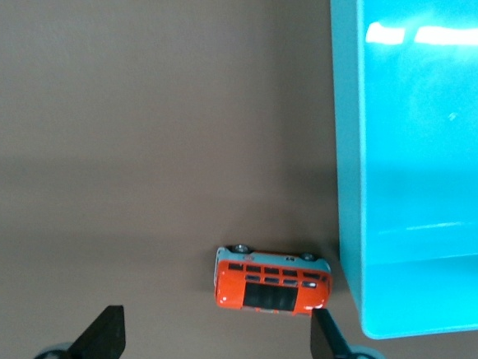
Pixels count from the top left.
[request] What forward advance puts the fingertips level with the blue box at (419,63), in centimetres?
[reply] 14.8 cm.
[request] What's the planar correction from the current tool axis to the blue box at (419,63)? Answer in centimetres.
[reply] 17.7 cm to the right, then 16.9 cm up.
